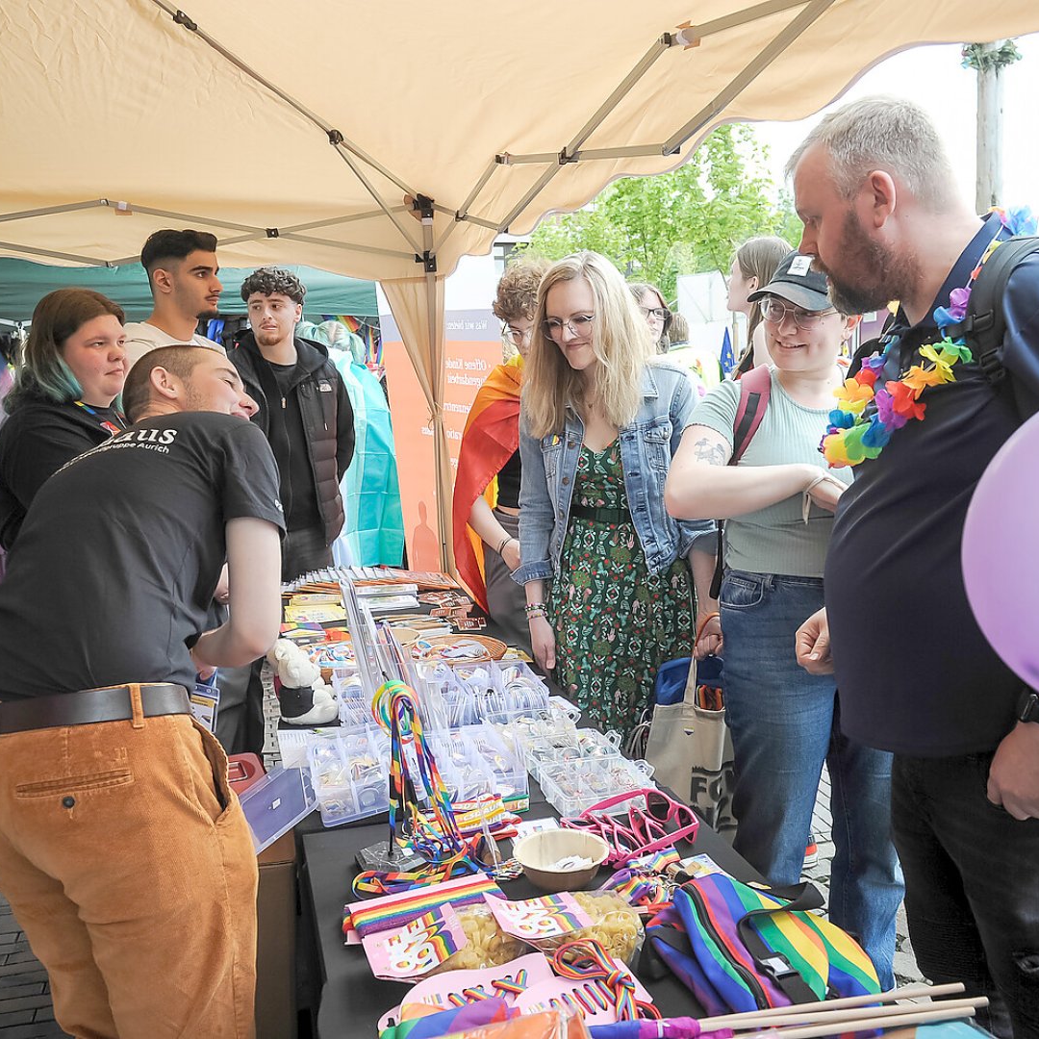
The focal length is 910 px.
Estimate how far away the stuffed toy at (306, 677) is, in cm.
230.5
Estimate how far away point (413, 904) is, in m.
1.379
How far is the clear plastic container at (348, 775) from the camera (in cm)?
182.3
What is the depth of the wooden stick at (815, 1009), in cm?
103.6
